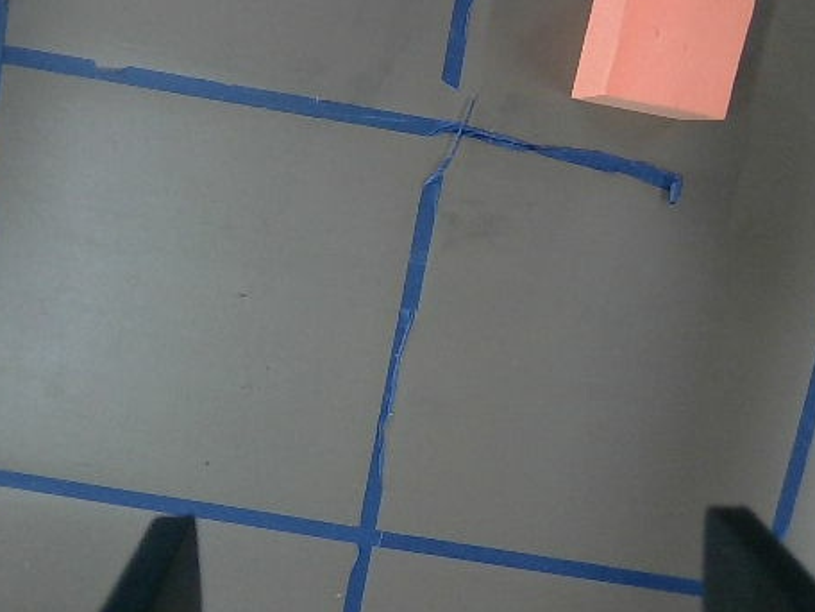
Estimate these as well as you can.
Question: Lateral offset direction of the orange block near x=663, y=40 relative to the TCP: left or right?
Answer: right

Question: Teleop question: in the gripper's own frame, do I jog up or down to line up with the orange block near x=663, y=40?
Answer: up

